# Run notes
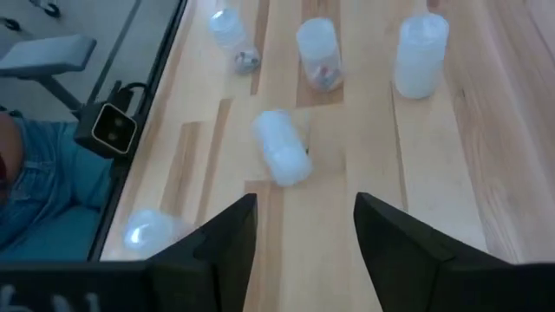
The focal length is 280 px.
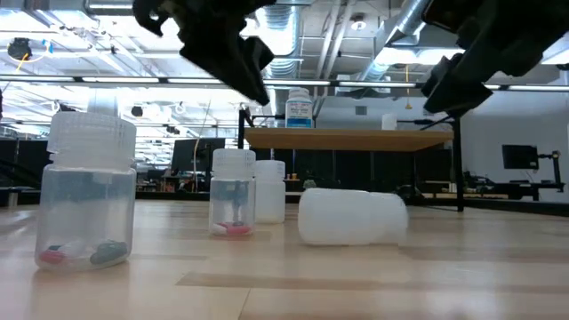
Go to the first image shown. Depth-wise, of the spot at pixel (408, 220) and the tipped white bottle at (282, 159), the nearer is the spot at pixel (408, 220).
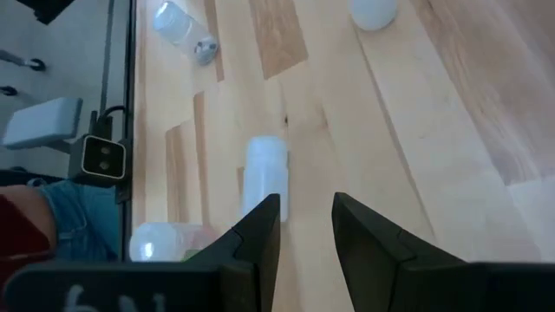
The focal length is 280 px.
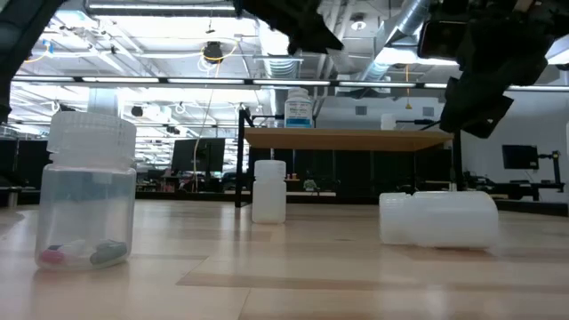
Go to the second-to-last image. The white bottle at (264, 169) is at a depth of 21.4 cm.
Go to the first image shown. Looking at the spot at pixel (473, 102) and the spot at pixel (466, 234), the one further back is the spot at pixel (473, 102).
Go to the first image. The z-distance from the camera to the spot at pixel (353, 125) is 24.9 cm.
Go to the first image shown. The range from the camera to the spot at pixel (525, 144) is 19.9 cm.
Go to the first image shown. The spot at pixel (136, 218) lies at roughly 19.4 cm from the camera.
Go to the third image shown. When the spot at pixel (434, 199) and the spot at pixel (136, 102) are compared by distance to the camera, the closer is the spot at pixel (434, 199).
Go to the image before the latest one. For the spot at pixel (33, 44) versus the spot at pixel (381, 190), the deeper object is the spot at pixel (33, 44).
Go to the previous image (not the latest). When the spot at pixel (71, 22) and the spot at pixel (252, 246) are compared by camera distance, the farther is the spot at pixel (71, 22).
